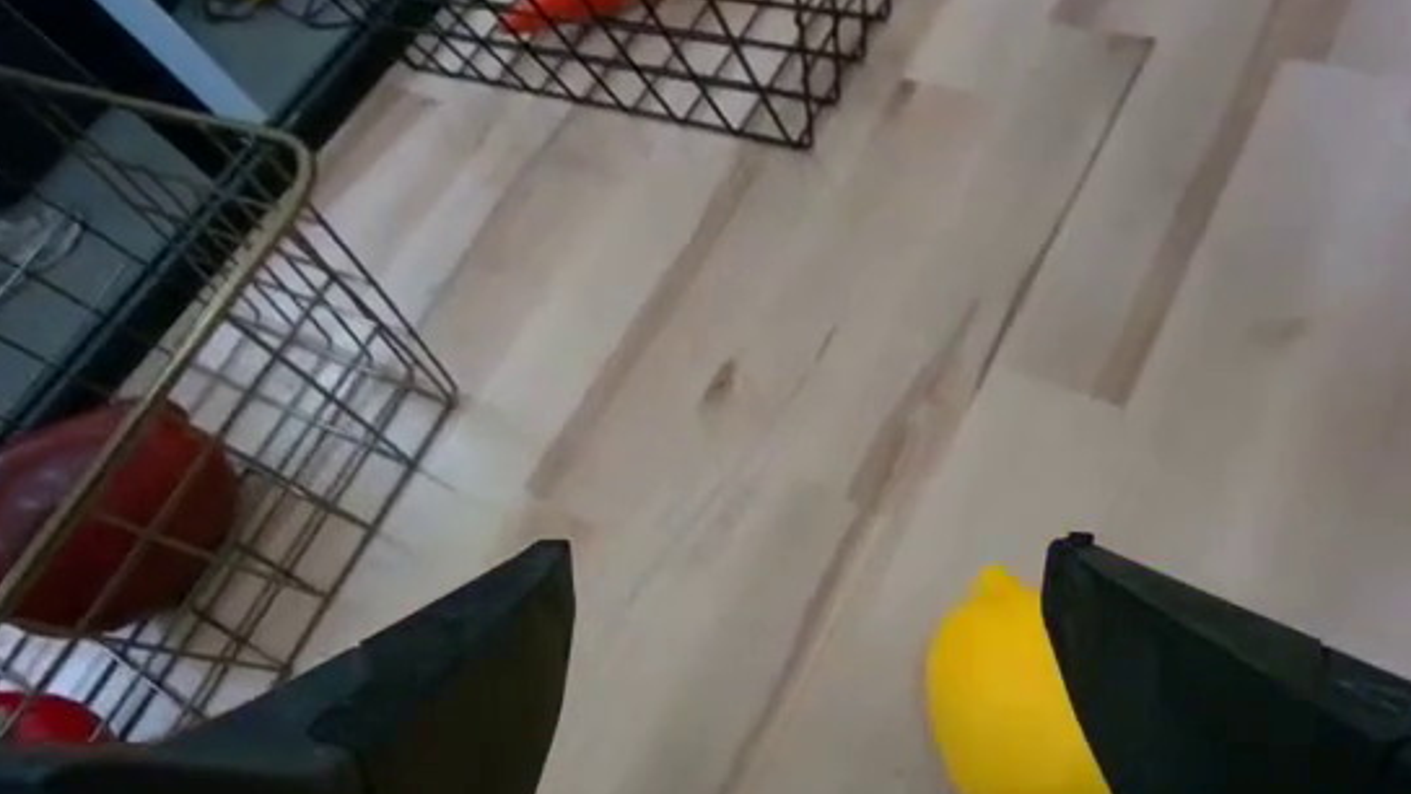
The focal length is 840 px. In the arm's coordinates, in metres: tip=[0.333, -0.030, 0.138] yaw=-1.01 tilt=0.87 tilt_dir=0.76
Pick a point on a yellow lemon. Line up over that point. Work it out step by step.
Yellow lemon: pixel (1007, 735)
Where the gripper would land: (892, 741)
Gap right in the image ≈ 0.028 m
Gap up in the image ≈ -0.006 m
Image right, in the arm's axes = (cos(yaw), sin(yaw)) = (cos(-1.01), sin(-1.01)) = (0.532, -0.847)
Image up, in the arm's axes = (-sin(yaw), cos(yaw)) = (0.847, 0.532)
Move = gap right × image right + gap up × image up = 0.028 × (0.532, -0.847) + (-0.006) × (0.847, 0.532) = (0.010, -0.027) m
Target = tip + move = (0.333, -0.030) + (0.010, -0.027) = (0.343, -0.057) m
Length of the move = √(0.010² + (-0.027)²) = 0.029 m
Lined up before the move (within 0.02 m)? 0.029 ≥ 0.02, so no
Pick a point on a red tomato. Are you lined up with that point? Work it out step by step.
Red tomato: pixel (58, 720)
Where the gripper would land: (892, 741)
Gap right in the image ≈ -0.261 m
Gap up in the image ≈ 0.010 m
Image right, in the arm's axes = (cos(yaw), sin(yaw)) = (cos(-1.01), sin(-1.01)) = (0.532, -0.847)
Image up, in the arm's axes = (-sin(yaw), cos(yaw)) = (0.847, 0.532)
Move = gap right × image right + gap up × image up = -0.261 × (0.532, -0.847) + 0.010 × (0.847, 0.532) = (-0.130, 0.226) m
Target = tip + move = (0.333, -0.030) + (-0.130, 0.226) = (0.203, 0.196) m
Length of the move = √((-0.130)² + 0.226²) = 0.261 m
Lined up (within 0.02 m)? 0.261 ≥ 0.02, so no
